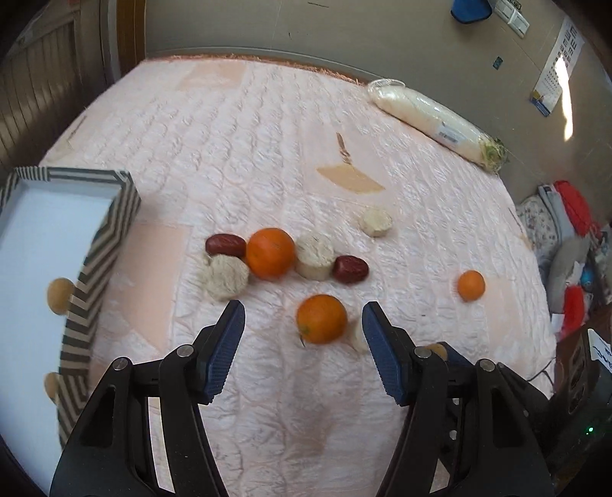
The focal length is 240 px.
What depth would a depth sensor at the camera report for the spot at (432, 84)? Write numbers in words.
fifty centimetres

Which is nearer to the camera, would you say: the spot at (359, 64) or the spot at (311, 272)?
the spot at (311, 272)

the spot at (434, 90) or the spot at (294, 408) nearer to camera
the spot at (294, 408)

